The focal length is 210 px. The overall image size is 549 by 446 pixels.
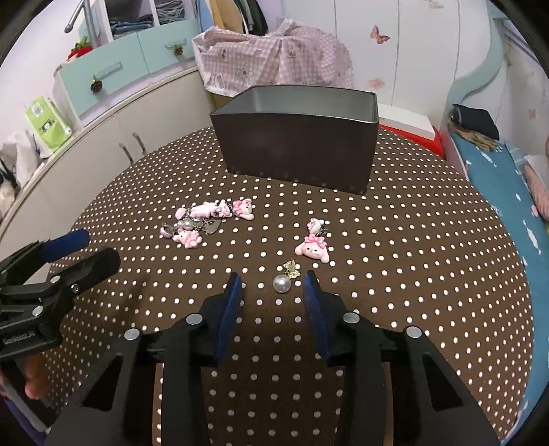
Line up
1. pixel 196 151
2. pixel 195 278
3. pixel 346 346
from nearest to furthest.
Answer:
pixel 346 346
pixel 195 278
pixel 196 151

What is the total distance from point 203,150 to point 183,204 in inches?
3.99

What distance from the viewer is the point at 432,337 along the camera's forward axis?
91 mm

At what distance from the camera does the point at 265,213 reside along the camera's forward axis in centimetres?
17.3

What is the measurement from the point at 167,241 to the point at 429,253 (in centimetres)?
21.2

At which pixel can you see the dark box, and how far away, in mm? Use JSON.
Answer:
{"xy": [297, 137], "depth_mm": 153}

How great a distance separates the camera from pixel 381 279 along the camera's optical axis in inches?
4.84

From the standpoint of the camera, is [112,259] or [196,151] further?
[196,151]

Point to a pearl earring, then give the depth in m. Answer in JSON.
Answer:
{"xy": [282, 283], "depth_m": 0.126}

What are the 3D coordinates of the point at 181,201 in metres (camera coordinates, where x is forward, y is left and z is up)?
(0.198, 0.089, 0.027)

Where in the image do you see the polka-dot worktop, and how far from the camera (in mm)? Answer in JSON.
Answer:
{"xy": [412, 274], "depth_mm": 120}

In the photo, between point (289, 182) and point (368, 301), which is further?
point (289, 182)

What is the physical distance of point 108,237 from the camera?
185mm

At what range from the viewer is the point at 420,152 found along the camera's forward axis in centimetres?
20.3

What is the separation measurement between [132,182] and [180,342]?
0.27 metres

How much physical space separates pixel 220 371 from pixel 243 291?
0.178ft

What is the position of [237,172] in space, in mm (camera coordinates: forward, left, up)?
(211, 34, 57)

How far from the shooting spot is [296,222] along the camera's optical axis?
162 mm

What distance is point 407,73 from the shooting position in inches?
33.12

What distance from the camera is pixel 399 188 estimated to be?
17.0 cm
